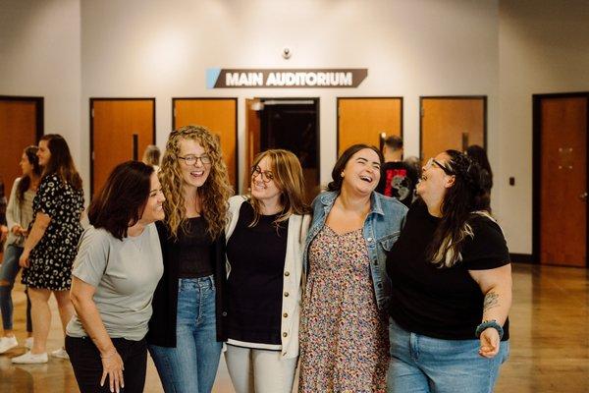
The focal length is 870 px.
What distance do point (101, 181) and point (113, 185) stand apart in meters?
10.2

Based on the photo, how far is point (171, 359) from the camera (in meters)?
3.68

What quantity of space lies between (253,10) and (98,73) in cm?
254

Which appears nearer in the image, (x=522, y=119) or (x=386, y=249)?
(x=386, y=249)

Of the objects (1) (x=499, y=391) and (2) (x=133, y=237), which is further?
(1) (x=499, y=391)

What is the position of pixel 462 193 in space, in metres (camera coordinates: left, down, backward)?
(-0.66, -0.01, -3.38)

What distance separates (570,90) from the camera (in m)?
12.7

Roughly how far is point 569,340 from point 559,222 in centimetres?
539

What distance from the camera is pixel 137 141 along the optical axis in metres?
13.3

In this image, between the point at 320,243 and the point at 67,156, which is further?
the point at 67,156

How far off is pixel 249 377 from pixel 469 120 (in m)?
9.89

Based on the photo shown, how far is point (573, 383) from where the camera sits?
251 inches

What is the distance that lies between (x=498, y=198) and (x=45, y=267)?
27.3ft

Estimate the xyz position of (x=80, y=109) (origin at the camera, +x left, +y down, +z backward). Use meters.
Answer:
(3.20, -1.29, -12.94)

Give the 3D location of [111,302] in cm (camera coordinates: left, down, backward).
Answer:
(72, 41, -339)

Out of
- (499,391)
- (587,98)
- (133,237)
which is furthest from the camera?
(587,98)

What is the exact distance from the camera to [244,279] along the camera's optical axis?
3.79m

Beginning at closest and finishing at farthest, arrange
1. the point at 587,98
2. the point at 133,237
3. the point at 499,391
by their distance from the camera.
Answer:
1. the point at 133,237
2. the point at 499,391
3. the point at 587,98

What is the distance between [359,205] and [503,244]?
0.72 m

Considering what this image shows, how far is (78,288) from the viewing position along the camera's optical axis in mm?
3307

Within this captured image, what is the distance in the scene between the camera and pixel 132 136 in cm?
1327

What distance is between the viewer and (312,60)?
42.6ft

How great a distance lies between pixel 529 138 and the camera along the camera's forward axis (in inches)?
515
